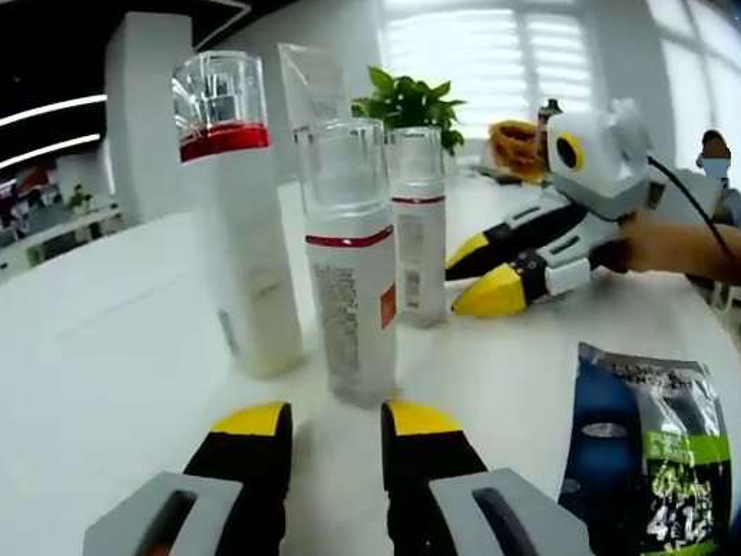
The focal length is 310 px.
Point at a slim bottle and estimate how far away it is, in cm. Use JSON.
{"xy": [220, 103], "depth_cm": 11.3}
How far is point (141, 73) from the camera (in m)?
1.829
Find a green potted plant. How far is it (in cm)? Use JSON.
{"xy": [402, 102], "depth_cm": 75.0}
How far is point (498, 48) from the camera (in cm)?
153.3
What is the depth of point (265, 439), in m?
0.080
